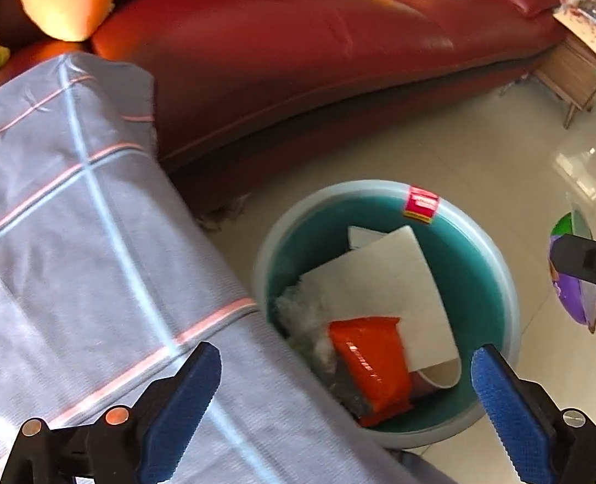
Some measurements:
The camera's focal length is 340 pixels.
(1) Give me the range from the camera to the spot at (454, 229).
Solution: 11.9 inches
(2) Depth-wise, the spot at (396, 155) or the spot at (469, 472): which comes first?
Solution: The spot at (469, 472)
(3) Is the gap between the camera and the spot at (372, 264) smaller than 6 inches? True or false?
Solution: False
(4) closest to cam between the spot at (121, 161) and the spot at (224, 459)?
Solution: The spot at (224, 459)
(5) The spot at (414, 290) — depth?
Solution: 11.4 inches
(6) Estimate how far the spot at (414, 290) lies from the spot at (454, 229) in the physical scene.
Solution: 2.9 inches
